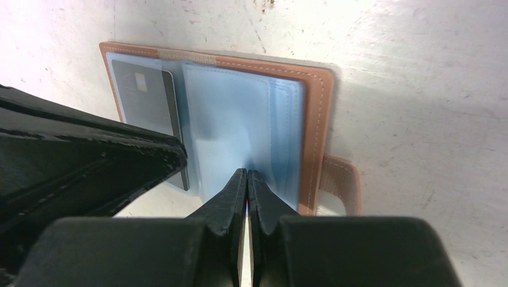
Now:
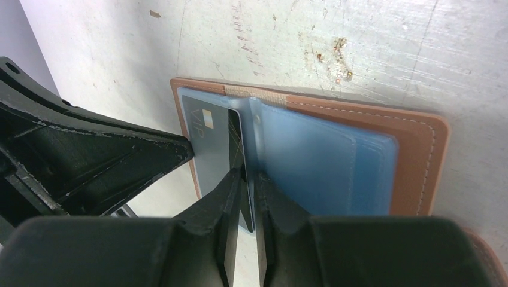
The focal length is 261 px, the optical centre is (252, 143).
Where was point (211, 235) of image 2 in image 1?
on the gripper
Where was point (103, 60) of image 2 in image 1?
[29, 46]
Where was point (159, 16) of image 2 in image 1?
out of view
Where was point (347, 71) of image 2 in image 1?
[270, 0]
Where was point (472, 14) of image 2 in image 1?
out of view
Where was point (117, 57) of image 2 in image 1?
[46, 38]
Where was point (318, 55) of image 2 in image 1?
out of view
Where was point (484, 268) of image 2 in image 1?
on the gripper
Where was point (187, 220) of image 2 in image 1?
on the gripper
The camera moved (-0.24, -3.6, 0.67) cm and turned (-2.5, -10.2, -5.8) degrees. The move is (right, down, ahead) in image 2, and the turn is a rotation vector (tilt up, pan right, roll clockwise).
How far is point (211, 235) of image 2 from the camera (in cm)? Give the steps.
Same point in image 1: it moves with the camera, so can't triangulate
Depth ≈ 6.0 cm
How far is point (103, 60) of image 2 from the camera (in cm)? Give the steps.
Same point in image 1: (29, 46)
Lens distortion: small
Without the rotation = (29, 46) rotated by (2.5, 10.2, 5.8) degrees = (106, 27)
Parallax in y = 27 - 60 = -33 px
Pixels from centre = 27 - 143 = -116 px
Depth = (focal length × move down - pixels from centre × move ahead) / parallax = (261 × (-3.6) - (-116) × 0.67) / (-33) = (-939.6 - (-77.72)) / (-33) = -861.88 / (-33) = 26.1 cm
